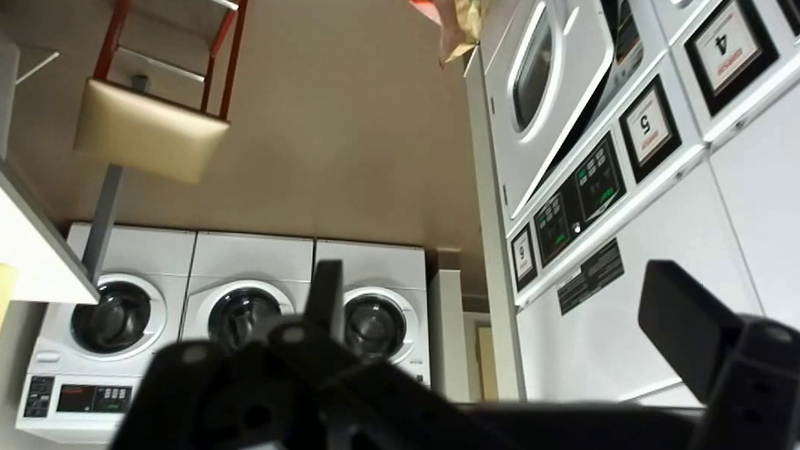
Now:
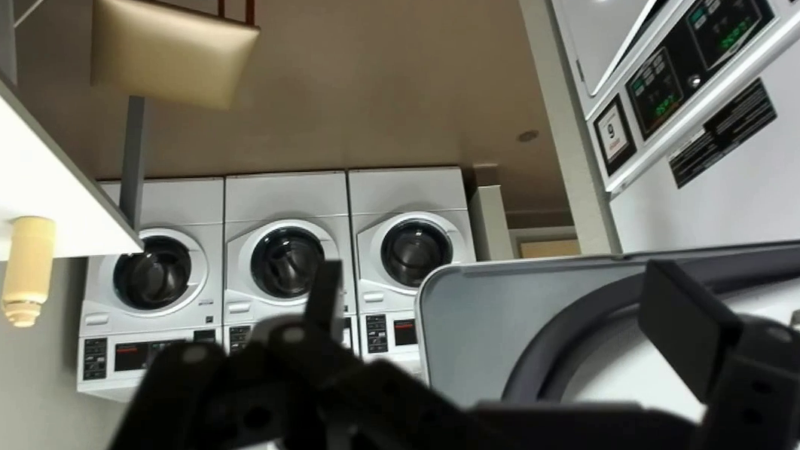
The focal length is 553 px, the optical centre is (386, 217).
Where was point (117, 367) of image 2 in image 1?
[59, 407]
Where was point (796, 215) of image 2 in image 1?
[631, 358]
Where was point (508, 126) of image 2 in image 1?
[470, 216]
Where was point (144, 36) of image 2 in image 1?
[127, 120]
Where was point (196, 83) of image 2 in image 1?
[169, 160]
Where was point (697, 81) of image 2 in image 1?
[578, 228]
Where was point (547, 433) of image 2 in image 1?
on the gripper
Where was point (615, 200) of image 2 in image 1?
[520, 314]
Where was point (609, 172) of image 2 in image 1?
[518, 289]
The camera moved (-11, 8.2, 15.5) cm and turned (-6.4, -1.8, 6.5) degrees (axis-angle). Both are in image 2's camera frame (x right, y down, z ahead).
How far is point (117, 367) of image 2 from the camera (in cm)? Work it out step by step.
In image 1: (59, 407)
Lens distortion: small
With the camera's turn undone = (59, 407) rotated by (6.4, 1.8, -6.5) degrees = (111, 370)
Parallax in x = 111 - 117 = -6 px, too small to triangulate
Depth by eye ≈ 322.1 cm
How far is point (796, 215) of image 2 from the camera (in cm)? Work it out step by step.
In image 1: (631, 358)
Lens distortion: small
With the camera's turn undone = (631, 358) rotated by (6.4, 1.8, -6.5) degrees = (658, 266)
Parallax in x = 658 - 796 = -138 px
Pixels from centre = 658 - 386 = 272 px
Depth = (focal length × move right - pixels from centre × move ahead) / parallax = (553 × (-11) - 272 × 15.5) / (-138) = (-6083 - 4216) / (-138) = -10299 / (-138) = 74.6 cm
